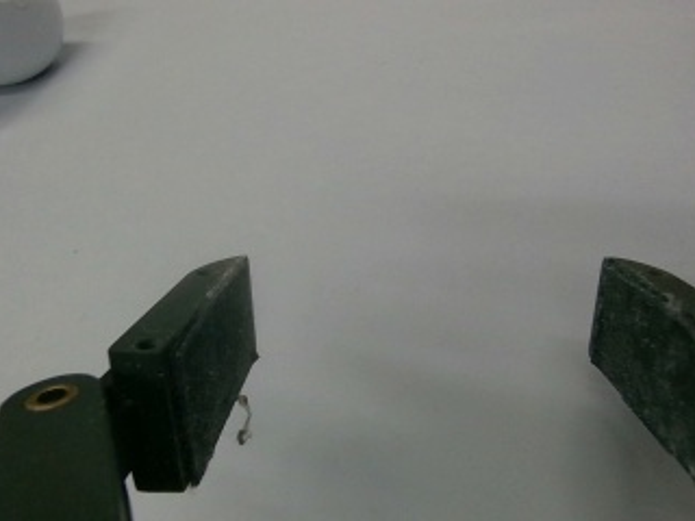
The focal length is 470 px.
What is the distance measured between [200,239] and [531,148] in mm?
119

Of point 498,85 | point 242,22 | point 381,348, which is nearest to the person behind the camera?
point 381,348

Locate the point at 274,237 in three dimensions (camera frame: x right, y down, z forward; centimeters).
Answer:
(-2.4, -0.8, 16.4)

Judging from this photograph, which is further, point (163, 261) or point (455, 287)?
point (163, 261)

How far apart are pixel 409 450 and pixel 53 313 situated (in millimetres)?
144

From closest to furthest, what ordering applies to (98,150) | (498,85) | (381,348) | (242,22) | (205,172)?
(381,348), (498,85), (205,172), (98,150), (242,22)

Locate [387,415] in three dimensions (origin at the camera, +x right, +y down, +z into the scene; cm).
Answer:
(1.0, 3.8, 11.4)

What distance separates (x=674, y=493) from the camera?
8.5 centimetres

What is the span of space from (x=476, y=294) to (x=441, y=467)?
4.5 centimetres

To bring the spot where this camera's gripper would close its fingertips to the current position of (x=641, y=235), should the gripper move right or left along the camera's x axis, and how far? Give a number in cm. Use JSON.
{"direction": "right", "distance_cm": 5.9}

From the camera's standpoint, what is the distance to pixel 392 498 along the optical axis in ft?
0.339

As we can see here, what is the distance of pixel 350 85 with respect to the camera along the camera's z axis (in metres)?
0.202

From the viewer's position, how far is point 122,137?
24.4 cm

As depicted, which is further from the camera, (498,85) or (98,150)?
(98,150)

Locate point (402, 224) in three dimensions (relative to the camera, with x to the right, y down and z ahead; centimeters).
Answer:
(1.8, -1.1, 14.7)

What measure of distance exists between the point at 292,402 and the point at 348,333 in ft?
0.077

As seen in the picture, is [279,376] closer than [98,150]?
Yes

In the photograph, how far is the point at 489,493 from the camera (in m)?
0.097

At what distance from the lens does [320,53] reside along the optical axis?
22.8 cm

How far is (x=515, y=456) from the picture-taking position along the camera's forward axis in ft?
0.326

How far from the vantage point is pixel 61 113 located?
0.291 metres

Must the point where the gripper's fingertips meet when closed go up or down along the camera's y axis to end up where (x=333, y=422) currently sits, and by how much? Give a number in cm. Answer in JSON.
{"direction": "down", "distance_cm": 3.4}

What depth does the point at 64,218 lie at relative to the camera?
21.8 centimetres

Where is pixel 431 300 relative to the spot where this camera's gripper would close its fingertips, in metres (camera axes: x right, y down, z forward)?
(0.005, 0.005, 0.017)

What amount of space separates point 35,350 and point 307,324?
0.339ft

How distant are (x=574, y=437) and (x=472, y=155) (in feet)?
0.305

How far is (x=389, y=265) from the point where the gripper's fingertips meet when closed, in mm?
29
